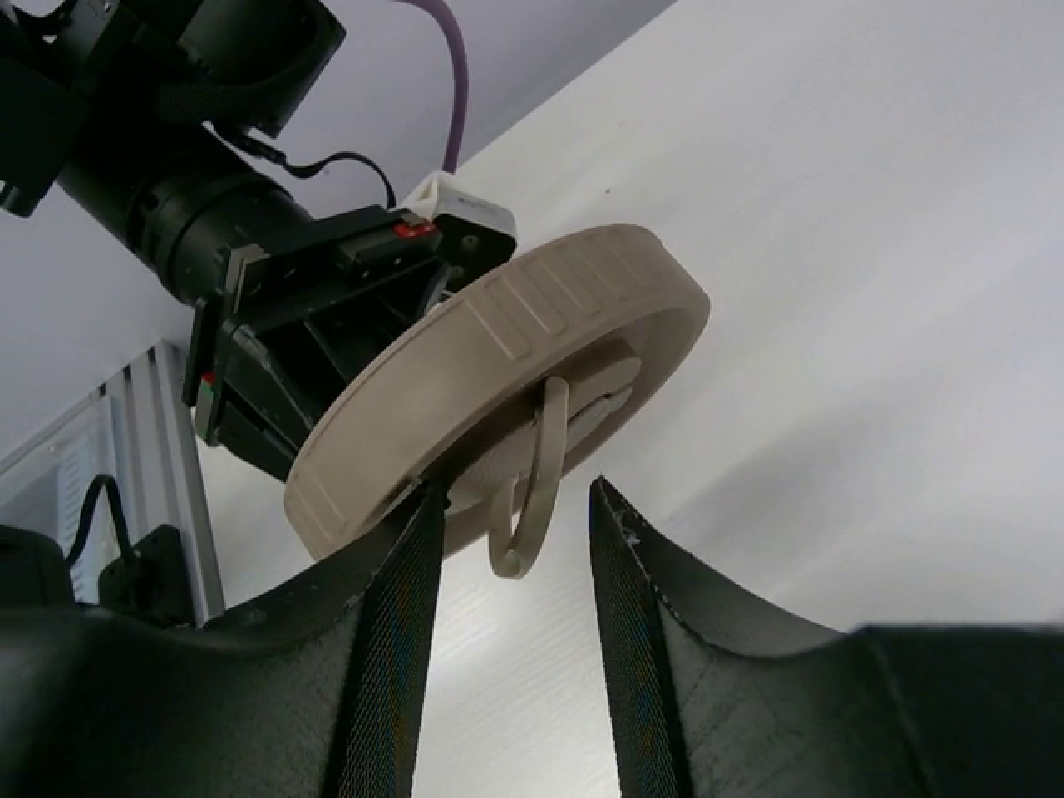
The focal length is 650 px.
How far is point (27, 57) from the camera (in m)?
0.197
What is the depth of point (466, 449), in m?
0.131
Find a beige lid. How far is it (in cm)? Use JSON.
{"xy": [596, 311], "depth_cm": 11.2}
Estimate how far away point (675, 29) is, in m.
0.501
